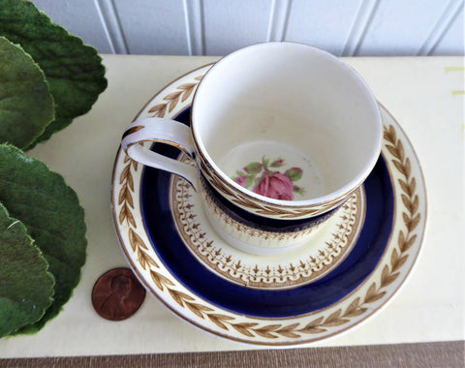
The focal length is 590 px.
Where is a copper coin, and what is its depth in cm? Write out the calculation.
Location: (117, 294)
Edge pixels: (99, 314), (135, 276)
Size in pixels = √((135 − 99)² + (314 − 276)²) = 52 px
Real size ≈ 1.8 cm
Depth = focal length × real size ÷ size in pixels = 590 × 1.8 ÷ 52 = 20.4 cm
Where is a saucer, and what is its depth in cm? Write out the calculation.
Location: (271, 304)
Edge pixels: (117, 234), (414, 258)
Size in pixels = √((414 − 117)² + (258 − 234)²) = 298 px
Real size ≈ 9.7 cm
Depth = focal length × real size ÷ size in pixels = 590 × 9.7 ÷ 298 = 19.2 cm
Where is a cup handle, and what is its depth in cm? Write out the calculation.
Location: (162, 137)
Edge pixels: (128, 127), (196, 168)
Size in pixels = √((196 − 128)² + (168 − 127)²) = 79 px
Real size ≈ 2.4 cm
Depth = focal length × real size ÷ size in pixels = 590 × 2.4 ÷ 79 = 17.9 cm
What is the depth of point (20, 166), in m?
0.173
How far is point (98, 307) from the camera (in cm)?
20.2
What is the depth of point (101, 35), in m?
0.250
